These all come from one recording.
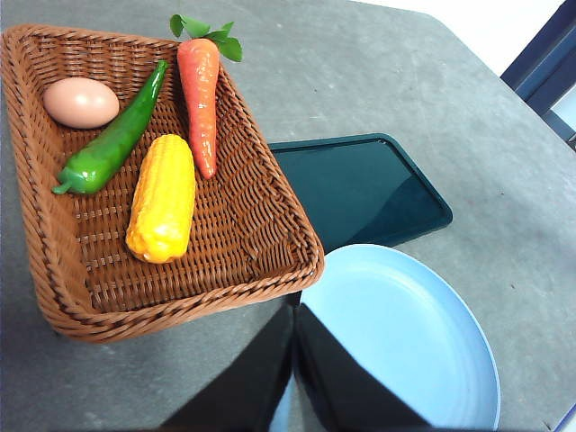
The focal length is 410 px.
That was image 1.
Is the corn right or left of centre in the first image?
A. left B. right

A.

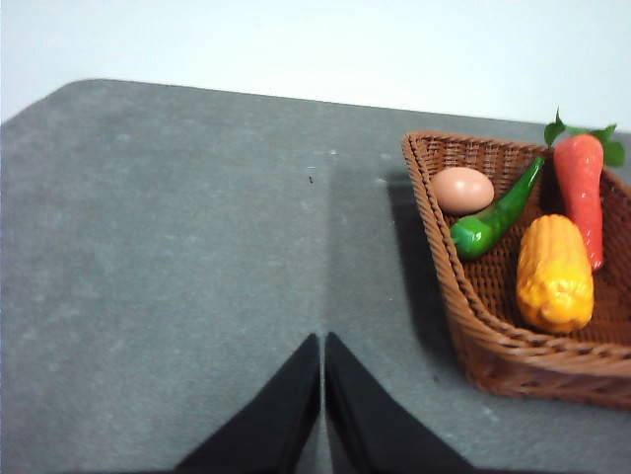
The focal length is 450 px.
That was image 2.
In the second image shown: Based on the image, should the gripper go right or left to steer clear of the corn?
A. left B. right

A.

